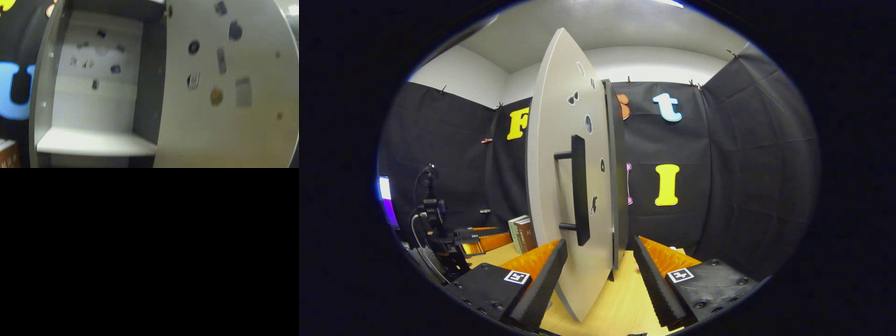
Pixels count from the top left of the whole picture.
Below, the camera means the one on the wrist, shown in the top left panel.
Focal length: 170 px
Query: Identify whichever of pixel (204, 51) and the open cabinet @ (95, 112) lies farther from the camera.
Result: open cabinet @ (95, 112)
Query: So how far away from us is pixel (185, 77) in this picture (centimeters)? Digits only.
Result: 40.4
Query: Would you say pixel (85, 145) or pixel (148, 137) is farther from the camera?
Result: pixel (148, 137)
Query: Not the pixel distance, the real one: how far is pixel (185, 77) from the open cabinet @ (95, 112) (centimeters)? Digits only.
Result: 43.3
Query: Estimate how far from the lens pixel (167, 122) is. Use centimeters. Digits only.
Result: 43.0
